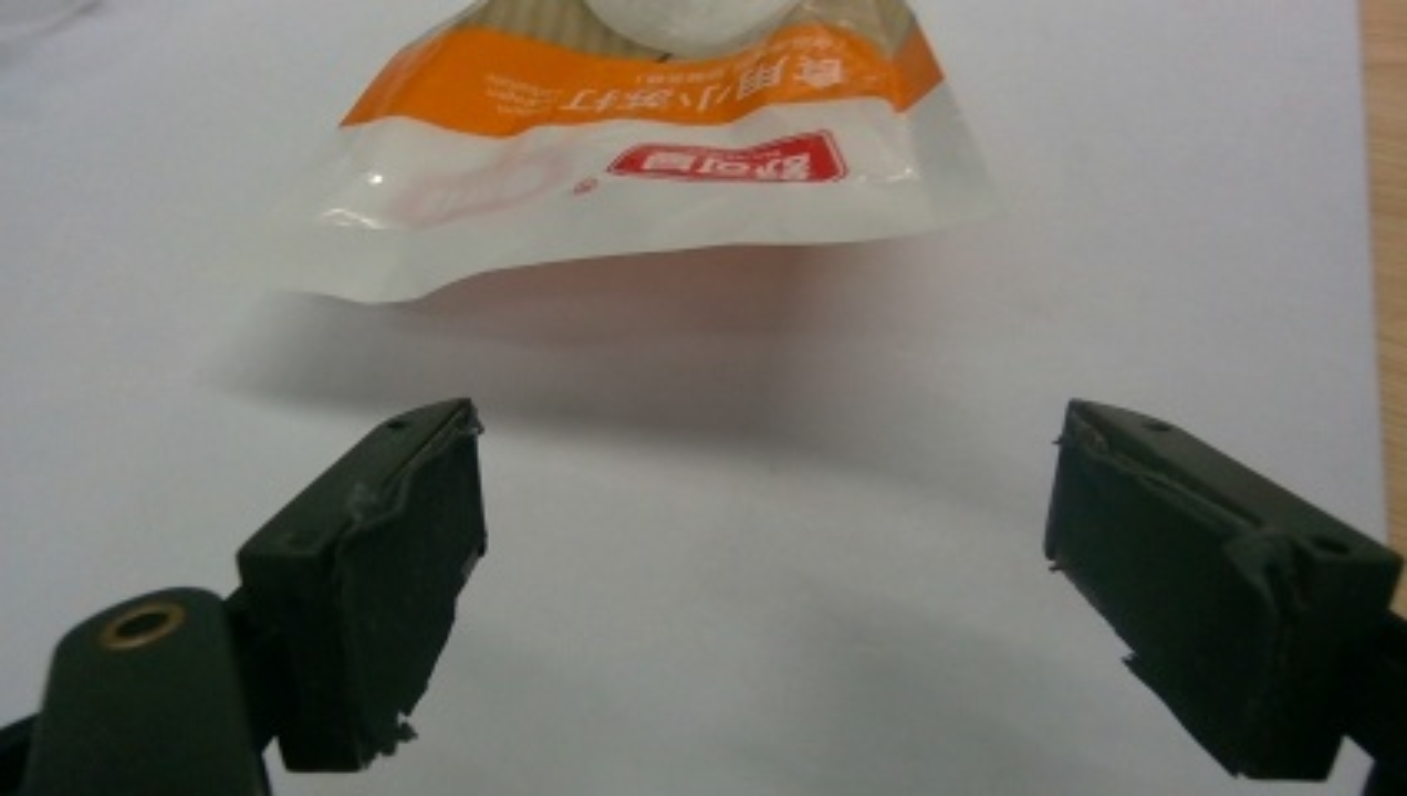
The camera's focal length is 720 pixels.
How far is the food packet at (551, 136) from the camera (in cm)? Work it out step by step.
Actual span ≈ 14.7 cm
Endpoints: (316, 167), (945, 85)
Span in the image = √((945 - 316)² + (167 - 85)²) = 634 px
Distance from the camera = focal length · actual span / span in the image = 720 · 14.7 / 634 = 16.7 cm
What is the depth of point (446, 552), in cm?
8.4
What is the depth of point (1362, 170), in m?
0.20
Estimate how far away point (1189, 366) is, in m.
0.17
